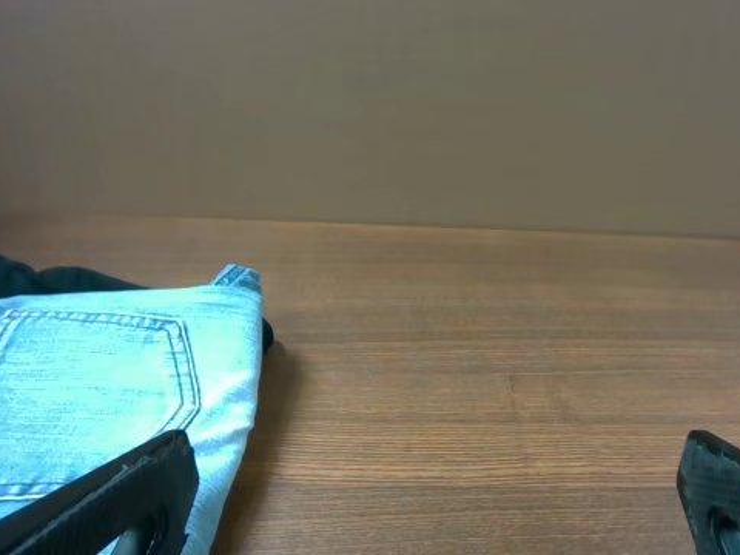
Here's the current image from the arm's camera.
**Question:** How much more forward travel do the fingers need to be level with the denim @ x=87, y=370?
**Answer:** ~15.5 centimetres

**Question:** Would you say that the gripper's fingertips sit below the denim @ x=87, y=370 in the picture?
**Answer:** yes

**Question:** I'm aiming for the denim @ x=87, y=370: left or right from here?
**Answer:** left

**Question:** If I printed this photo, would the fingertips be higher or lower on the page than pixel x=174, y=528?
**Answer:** higher

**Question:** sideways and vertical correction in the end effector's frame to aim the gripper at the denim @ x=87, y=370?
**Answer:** left: 19.8 centimetres, down: 9.6 centimetres

